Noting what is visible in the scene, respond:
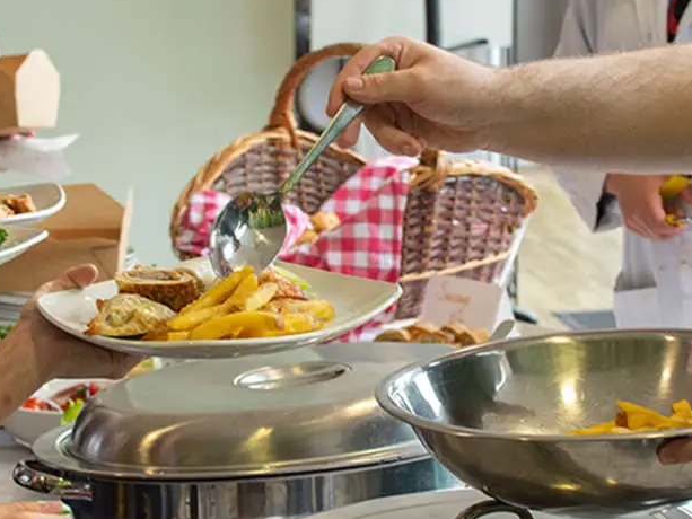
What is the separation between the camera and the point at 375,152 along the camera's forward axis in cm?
454

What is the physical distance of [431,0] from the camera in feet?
13.7

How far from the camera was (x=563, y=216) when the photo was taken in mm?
7181

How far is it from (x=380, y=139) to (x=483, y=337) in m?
0.40

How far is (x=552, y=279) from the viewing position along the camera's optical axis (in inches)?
226

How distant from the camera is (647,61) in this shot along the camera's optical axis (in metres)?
1.42

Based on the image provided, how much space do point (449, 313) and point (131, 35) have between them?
2.60m

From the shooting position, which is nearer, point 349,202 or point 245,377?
point 245,377

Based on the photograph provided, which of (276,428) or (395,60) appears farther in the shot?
(395,60)

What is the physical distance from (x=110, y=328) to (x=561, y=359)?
1.62 ft

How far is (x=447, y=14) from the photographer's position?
172 inches

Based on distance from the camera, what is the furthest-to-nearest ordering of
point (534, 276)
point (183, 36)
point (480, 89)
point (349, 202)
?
point (534, 276)
point (183, 36)
point (349, 202)
point (480, 89)

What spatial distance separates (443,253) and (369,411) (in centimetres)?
113

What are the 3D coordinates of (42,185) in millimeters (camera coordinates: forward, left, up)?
(2164, 440, 107)

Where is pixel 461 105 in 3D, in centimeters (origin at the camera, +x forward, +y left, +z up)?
(139, -11, 14)

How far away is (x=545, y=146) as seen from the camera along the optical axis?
143 cm

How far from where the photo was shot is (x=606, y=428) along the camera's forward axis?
2.80 ft

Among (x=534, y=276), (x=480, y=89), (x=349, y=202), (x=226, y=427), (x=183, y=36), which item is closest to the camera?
(x=226, y=427)

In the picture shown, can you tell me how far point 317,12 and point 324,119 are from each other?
1.15 ft

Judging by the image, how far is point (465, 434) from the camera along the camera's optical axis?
0.76 meters

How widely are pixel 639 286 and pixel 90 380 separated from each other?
1148mm

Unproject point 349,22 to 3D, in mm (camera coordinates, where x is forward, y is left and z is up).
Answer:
(4280, -9, 678)

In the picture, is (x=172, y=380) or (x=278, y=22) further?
(x=278, y=22)
